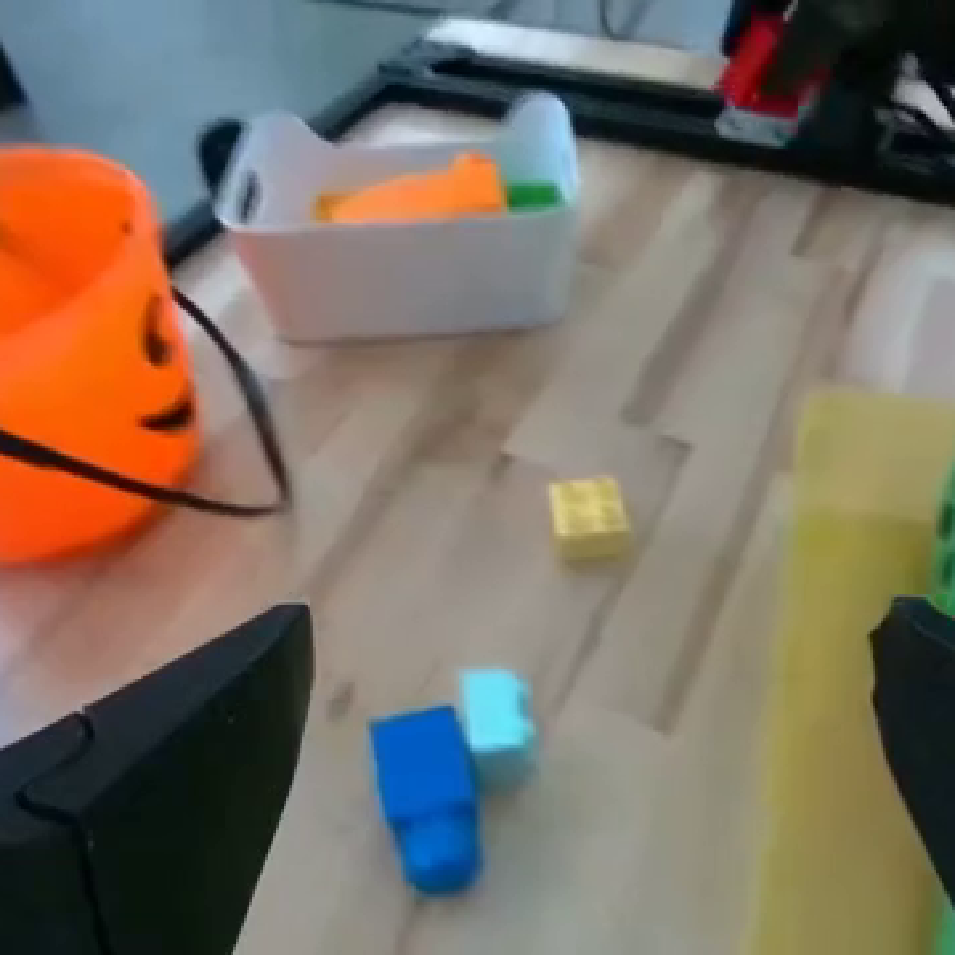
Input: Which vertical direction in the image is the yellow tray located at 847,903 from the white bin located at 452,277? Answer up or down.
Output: Down
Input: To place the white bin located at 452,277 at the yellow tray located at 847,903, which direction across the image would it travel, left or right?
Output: Right
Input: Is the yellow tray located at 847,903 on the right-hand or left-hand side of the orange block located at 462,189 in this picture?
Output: Right
